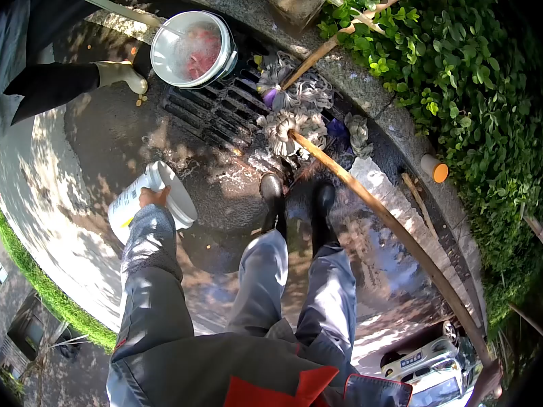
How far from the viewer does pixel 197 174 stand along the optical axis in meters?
0.999

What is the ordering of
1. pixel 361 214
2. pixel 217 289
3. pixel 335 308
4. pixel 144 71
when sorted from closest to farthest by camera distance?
pixel 335 308, pixel 144 71, pixel 361 214, pixel 217 289

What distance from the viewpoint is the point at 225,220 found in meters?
1.141

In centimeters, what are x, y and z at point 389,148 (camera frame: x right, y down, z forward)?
(56.1, -25.2, 84.4)

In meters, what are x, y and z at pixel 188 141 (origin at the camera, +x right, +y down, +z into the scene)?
(-0.393, -0.294, 0.906)

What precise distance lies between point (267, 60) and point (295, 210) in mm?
721

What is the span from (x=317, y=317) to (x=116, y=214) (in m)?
0.733

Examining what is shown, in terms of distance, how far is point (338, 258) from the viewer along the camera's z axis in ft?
2.274

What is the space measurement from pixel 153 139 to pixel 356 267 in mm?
1481

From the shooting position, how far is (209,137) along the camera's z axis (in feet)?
2.979

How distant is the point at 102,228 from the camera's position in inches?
53.27

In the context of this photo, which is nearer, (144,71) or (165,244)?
(165,244)

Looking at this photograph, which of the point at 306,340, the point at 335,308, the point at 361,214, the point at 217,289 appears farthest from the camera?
the point at 217,289

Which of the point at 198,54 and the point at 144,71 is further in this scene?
the point at 144,71

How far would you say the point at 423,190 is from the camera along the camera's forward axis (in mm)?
954

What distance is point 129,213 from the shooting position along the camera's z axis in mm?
566

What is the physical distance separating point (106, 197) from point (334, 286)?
1525 millimetres

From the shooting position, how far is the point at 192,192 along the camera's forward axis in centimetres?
105.6

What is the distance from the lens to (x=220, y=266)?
1.352 m

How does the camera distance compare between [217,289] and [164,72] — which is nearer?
[164,72]

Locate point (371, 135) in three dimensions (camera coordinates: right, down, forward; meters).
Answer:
(0.454, -0.299, 0.825)

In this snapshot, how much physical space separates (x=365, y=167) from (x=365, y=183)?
87mm

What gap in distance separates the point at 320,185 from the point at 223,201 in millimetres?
497
